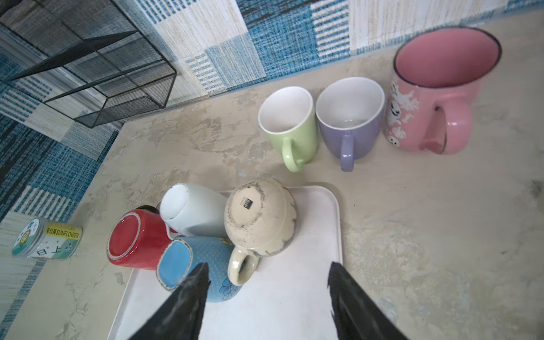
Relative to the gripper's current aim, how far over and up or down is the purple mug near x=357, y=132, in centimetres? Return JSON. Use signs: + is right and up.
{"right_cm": 11.2, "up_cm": 1.7}
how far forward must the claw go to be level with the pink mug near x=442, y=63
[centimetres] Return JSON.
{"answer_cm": 19.8}
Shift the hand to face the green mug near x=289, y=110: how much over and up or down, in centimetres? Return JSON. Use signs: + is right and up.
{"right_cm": 3.2, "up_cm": 2.8}
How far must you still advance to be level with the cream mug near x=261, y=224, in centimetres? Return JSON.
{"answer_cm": 11.4}
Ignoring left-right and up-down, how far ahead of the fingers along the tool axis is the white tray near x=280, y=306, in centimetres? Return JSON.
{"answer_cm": 9.1}
